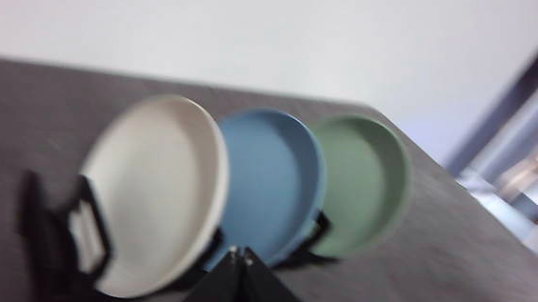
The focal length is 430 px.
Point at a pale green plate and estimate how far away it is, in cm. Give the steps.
Pixel: (365, 155)
Edges: (360, 115), (361, 249)
Size in pixels = √((361 − 360)² + (249 − 115)²) = 134 px
Real size ≈ 18.5 cm
Distance from the camera = focal length × real size / size in pixels = 430 × 18.5 / 134 = 59.4 cm
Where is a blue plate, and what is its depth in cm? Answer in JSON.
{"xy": [276, 162], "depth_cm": 51.3}
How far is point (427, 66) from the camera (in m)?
1.225
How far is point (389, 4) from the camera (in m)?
0.998
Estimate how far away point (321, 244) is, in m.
0.585
